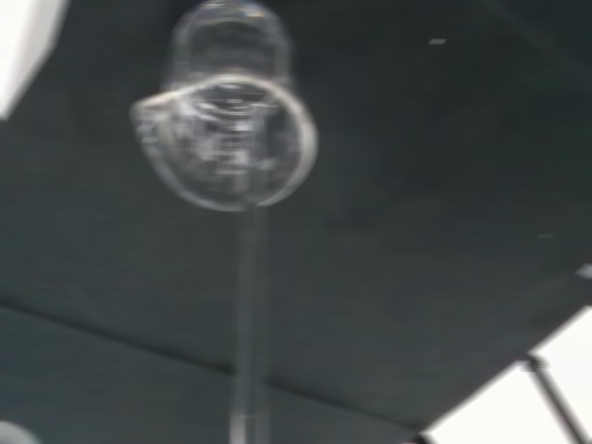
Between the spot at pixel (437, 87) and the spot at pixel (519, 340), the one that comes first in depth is the spot at pixel (437, 87).
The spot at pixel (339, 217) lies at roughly 0.400m from the camera.
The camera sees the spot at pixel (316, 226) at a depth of 0.403m.
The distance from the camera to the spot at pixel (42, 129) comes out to 0.338m.
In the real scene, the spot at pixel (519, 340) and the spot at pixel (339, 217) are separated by 0.228m, point to point.
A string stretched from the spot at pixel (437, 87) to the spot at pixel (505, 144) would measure 0.068m.
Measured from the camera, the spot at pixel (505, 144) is 0.373m away.
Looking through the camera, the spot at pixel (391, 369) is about 0.519m away.
